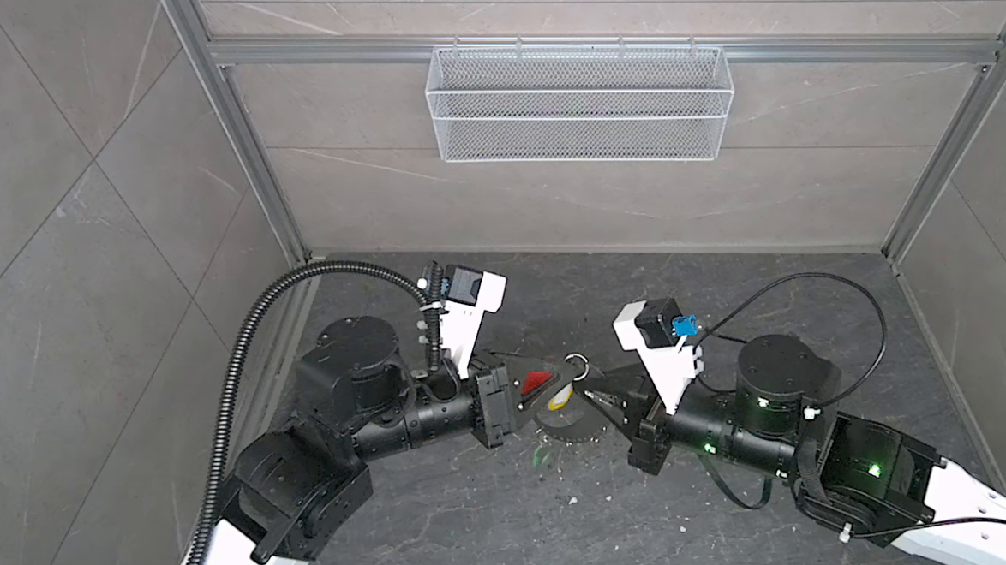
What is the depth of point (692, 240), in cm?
126.6
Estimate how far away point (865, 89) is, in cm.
100.4
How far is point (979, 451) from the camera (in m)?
1.018
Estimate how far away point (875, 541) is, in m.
0.474
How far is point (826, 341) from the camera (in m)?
1.097
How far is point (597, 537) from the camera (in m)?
0.878
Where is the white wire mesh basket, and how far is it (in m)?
(618, 111), 0.900 m
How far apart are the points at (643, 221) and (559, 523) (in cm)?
60.4
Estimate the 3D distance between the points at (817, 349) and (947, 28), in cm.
53.0
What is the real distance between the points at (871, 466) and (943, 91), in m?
0.809
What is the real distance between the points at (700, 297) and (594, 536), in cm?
49.0
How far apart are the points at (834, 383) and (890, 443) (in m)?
0.086
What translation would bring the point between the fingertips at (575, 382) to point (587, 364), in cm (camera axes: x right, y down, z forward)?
1.1, -1.9, -2.2
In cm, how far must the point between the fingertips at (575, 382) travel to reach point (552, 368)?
4.6
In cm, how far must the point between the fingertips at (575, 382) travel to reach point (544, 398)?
4.8
